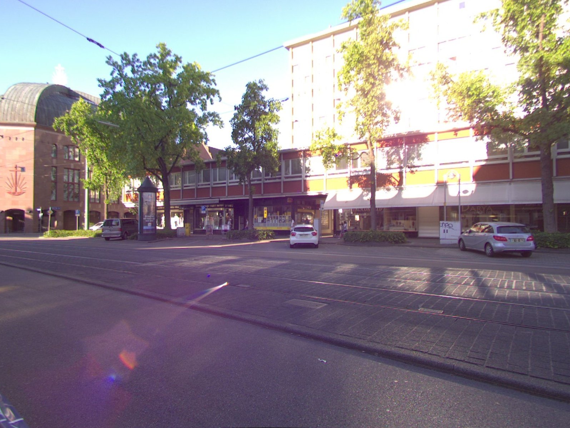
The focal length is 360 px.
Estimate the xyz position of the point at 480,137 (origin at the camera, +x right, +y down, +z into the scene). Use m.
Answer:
(13.42, -5.08, 25.09)

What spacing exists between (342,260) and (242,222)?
93.7 ft

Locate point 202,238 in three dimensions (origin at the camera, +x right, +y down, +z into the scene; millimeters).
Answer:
(-8680, 2474, 37035)

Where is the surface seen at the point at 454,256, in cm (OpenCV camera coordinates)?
(806, 199, 1736)

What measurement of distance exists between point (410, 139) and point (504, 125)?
7827 mm

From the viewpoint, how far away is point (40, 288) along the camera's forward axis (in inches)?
303

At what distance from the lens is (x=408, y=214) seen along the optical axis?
36624mm

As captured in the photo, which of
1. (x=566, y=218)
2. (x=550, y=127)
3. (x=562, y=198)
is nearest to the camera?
(x=550, y=127)

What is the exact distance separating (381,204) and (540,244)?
11.0 m

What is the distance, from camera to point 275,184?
1335 inches

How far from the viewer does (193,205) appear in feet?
130

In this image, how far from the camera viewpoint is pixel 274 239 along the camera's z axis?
1167 inches

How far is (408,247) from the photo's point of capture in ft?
72.3

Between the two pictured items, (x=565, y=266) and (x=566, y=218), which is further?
(x=566, y=218)

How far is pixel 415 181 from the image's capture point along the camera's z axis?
27.2 meters

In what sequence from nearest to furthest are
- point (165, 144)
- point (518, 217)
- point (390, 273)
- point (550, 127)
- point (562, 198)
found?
point (390, 273)
point (550, 127)
point (562, 198)
point (518, 217)
point (165, 144)

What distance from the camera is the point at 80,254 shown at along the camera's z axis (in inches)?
630

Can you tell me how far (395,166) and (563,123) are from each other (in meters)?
11.0

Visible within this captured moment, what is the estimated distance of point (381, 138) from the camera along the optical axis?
78.3 ft

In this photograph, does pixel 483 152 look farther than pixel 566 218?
No

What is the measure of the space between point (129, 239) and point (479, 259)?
2665cm

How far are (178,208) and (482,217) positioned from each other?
33.0 m

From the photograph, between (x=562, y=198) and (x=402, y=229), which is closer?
(x=562, y=198)
